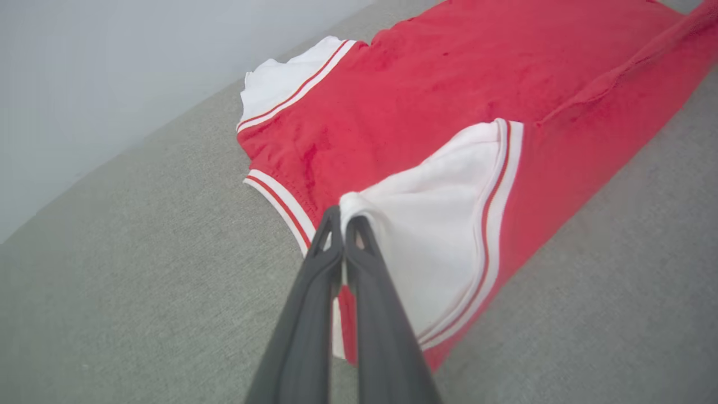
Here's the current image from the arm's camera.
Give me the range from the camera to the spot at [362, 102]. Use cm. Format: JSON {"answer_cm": 26.8}
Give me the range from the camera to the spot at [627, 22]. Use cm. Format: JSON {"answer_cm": 26.2}
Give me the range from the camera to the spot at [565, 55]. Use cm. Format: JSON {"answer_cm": 25.2}
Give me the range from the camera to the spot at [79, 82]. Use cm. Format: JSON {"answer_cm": 39.9}
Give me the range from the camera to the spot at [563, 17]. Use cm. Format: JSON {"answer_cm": 28.4}
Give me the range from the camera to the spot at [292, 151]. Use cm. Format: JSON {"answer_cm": 24.3}
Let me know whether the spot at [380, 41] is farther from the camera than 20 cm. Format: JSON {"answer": true}
